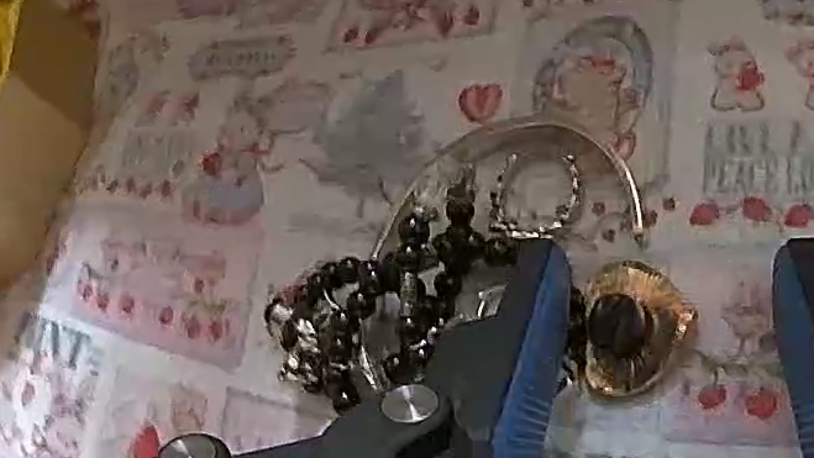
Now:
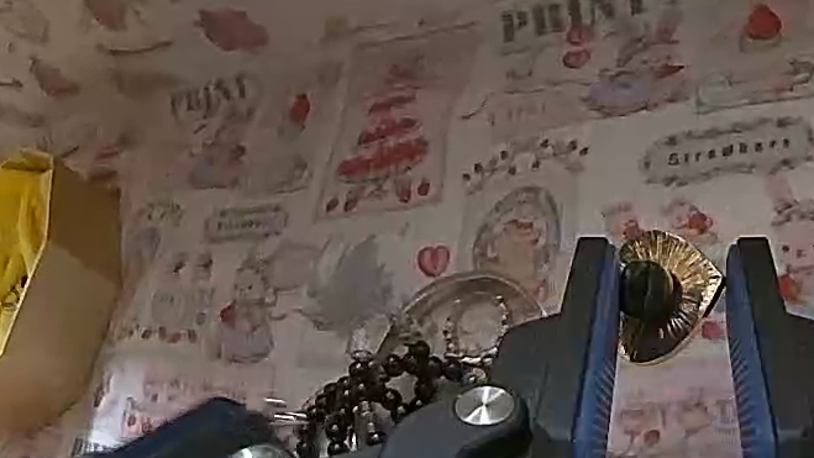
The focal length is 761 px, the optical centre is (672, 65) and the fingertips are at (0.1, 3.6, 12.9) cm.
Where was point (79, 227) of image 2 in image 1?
[48, 64]
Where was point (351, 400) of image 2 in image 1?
[346, 300]
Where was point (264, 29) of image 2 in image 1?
out of view
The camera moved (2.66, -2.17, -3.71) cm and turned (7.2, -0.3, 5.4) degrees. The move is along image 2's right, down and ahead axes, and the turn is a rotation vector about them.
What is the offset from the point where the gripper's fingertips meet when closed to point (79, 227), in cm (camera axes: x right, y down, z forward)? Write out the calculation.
Same point in image 1: (48, 64)
Lens distortion: too large to triangulate
Depth by eye ≈ 22.9 cm
Right of the camera ≈ -23.5 cm
Down from the camera ≈ 6.5 cm
From the fingertips = (right, down, depth) - fingertips = (-23.5, 6.5, 22.9) - (0.1, 3.6, 12.9) = (-23.6, 2.9, 10.0) cm
Is that point where the fingertips would close? no
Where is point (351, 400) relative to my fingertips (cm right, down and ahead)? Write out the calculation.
Same point in image 1: (346, 300)
Lens distortion: too large to triangulate
Depth by eye ≈ 16.9 cm
Right of the camera ≈ -8.2 cm
Down from the camera ≈ 8.6 cm
From the fingertips = (right, down, depth) - fingertips = (-8.2, 8.6, 16.9) - (0.1, 3.6, 12.9) = (-8.3, 5.0, 4.0) cm
Is that point where the fingertips would close? no
